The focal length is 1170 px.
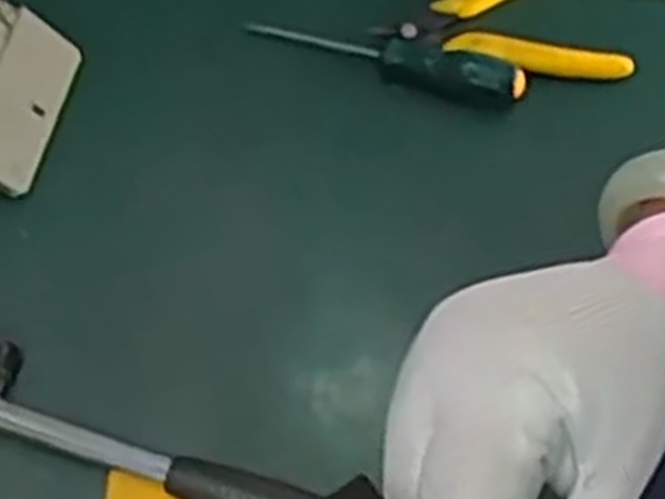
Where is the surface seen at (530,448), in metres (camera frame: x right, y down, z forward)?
(0.042, 0.042, 0.255)

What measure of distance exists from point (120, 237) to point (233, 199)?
0.057 meters

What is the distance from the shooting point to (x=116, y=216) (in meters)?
0.557

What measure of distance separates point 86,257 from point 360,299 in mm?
130

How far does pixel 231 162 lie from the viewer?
1.884 feet

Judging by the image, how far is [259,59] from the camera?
582 mm

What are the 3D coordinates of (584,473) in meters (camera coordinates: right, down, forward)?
(0.055, 0.049, 0.264)

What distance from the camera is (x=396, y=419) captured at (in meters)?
0.283

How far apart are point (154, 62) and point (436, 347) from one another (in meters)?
0.340

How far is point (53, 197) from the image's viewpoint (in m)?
0.552

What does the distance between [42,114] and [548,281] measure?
1.079ft

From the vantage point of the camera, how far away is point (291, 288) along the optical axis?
555mm

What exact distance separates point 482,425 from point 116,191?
33.9cm

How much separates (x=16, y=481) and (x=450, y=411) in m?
0.275

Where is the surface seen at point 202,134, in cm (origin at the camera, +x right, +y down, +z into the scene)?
(-6.5, -5.7, 57.8)

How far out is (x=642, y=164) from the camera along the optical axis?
1.033ft

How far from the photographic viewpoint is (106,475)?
18.85 inches

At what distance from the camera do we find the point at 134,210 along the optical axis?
55.9 cm
